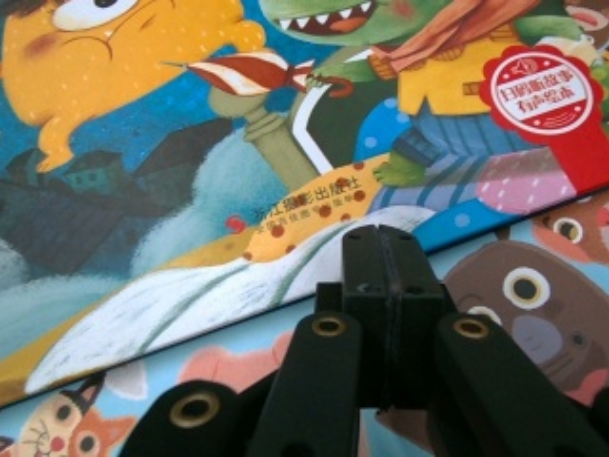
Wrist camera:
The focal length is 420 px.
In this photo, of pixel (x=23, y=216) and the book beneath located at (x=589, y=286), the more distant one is pixel (x=23, y=216).
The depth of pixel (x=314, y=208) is 11.0 cm.
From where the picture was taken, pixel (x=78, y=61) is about 18.2 cm away.
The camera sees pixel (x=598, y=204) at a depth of 11.3 cm.
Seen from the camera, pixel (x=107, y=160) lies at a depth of 14.0 cm.
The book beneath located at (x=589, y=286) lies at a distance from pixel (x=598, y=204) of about 2.7 cm.
